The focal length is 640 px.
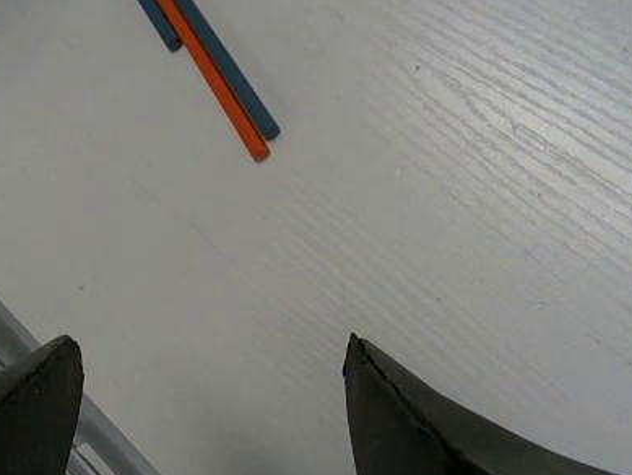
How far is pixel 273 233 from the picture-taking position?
258mm

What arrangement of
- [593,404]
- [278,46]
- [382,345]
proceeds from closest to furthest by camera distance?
[593,404] < [382,345] < [278,46]

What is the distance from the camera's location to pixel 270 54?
26.6 cm

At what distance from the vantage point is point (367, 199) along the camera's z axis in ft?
0.815

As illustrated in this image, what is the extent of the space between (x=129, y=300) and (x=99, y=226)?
3.7cm

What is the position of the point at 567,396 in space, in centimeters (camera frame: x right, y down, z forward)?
(8.5, 5.4, 22.2)

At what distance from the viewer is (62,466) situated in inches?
4.96

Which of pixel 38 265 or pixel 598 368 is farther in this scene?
pixel 38 265

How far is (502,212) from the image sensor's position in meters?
0.235

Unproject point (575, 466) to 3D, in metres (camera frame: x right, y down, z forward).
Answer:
(0.032, 0.028, 0.081)

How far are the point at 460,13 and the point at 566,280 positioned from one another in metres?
0.103

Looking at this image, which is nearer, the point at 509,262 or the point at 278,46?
the point at 509,262

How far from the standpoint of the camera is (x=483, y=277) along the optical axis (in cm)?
23.4

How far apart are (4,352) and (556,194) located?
255 mm

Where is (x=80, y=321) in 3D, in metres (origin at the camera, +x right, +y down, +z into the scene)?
(-0.108, 0.038, 0.281)

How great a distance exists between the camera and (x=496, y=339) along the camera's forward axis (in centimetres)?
23.0

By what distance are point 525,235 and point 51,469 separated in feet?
0.573

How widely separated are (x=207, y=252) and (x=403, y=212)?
8.2cm

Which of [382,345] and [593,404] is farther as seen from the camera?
[382,345]

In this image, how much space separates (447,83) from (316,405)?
13.0 centimetres

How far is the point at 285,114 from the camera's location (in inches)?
10.30

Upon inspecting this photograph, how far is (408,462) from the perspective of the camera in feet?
0.317

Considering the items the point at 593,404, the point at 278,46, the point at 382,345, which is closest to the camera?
the point at 593,404
